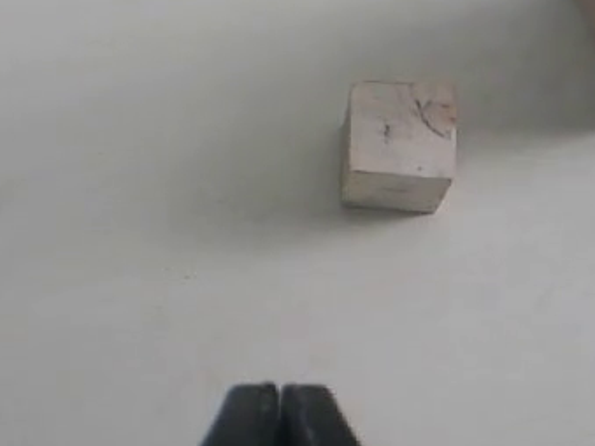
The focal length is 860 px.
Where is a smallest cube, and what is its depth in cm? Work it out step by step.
Location: (399, 130)
Endpoints: (399, 83), (399, 209)
Size in the image = 209 - 83 = 126 px
Real size ≈ 5.0 cm
Distance = focal length * real size / size in the image = 860 * 5.0 / 126 = 34.1 cm
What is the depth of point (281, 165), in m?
0.364
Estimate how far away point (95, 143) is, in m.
0.367
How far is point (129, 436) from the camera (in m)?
0.325
